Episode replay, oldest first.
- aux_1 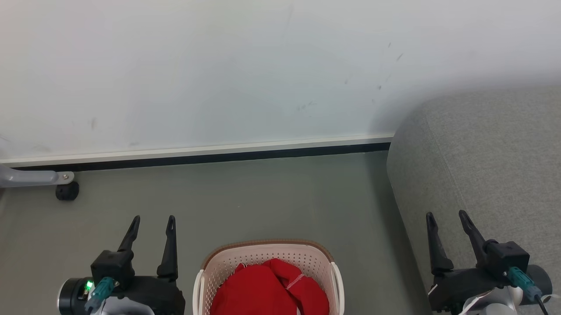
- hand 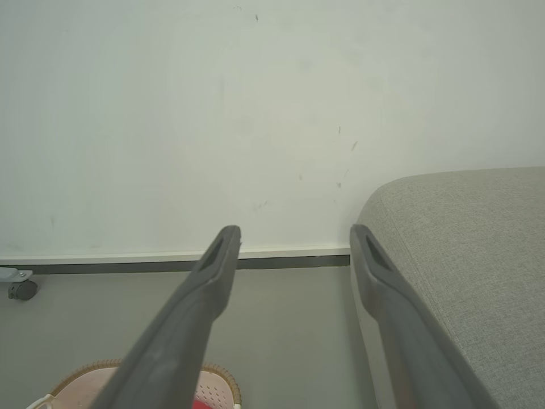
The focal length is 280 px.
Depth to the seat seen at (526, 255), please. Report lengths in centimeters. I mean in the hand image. 25cm.
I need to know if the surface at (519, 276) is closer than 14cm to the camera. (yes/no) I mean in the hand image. No.
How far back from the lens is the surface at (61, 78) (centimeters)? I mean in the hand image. 61cm.
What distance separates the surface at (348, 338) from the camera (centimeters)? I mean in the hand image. 56cm.
